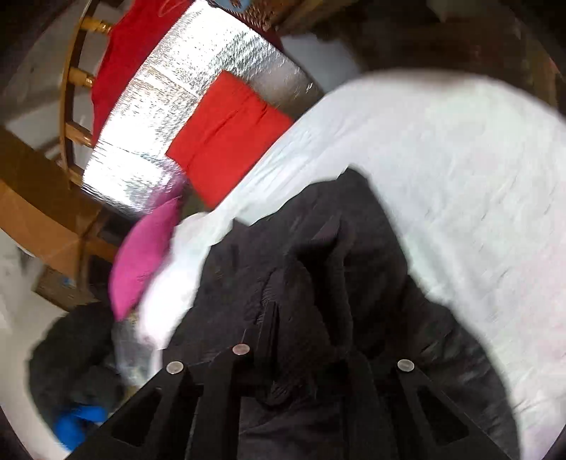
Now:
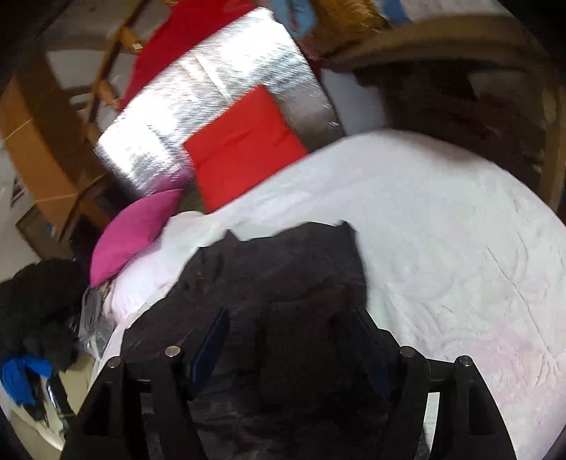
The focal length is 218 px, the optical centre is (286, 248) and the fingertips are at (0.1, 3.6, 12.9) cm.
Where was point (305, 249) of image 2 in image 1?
[318, 210]
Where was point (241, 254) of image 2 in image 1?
[253, 238]
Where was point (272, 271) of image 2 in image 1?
[291, 243]
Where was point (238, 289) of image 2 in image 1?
[263, 272]
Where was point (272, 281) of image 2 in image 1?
[294, 251]
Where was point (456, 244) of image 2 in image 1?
[477, 165]
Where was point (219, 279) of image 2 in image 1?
[239, 270]
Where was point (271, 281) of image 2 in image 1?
[292, 252]
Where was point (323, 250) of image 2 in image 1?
[338, 204]
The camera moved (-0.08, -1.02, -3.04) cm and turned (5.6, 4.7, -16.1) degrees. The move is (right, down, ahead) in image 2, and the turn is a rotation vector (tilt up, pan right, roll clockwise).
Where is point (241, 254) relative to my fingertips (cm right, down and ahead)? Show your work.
In image 1: (253, 238)
Lens distortion: small
With the camera's turn undone = (253, 238) rotated by (-5.6, -4.7, 16.1) degrees = (236, 248)
Shift in y = 248 - 254 = -6 px, too small to triangulate
Estimated depth ≈ 37.9 cm
Right of the camera = (x - centre x) · depth / focal length = (241 - 286) · 37.9 / 218 = -7.8 cm
Down from the camera = (y - centre y) · depth / focal length = (254 - 248) · 37.9 / 218 = 1.0 cm
From the fingertips = (right, down, depth) - fingertips = (-7.8, 1.0, 37.9) - (0.1, 3.6, 12.9) = (-7.9, -2.6, 25.0) cm
Between the fingers? no
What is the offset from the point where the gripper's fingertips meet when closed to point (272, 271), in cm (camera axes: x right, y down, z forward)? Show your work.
In image 1: (291, 243)
Lens distortion: small
With the camera's turn undone = (291, 243) rotated by (-5.6, -4.7, 16.1) degrees = (272, 263)
Shift in y = 263 - 271 = -8 px, too small to triangulate
Estimated depth ≈ 29.1 cm
Right of the camera = (x - centre x) · depth / focal length = (272 - 286) · 29.1 / 218 = -1.9 cm
Down from the camera = (y - centre y) · depth / focal length = (271 - 248) · 29.1 / 218 = 3.1 cm
From the fingertips = (right, down, depth) - fingertips = (-1.9, 3.1, 29.1) - (0.1, 3.6, 12.9) = (-2.0, -0.5, 16.2) cm
Between the fingers? no
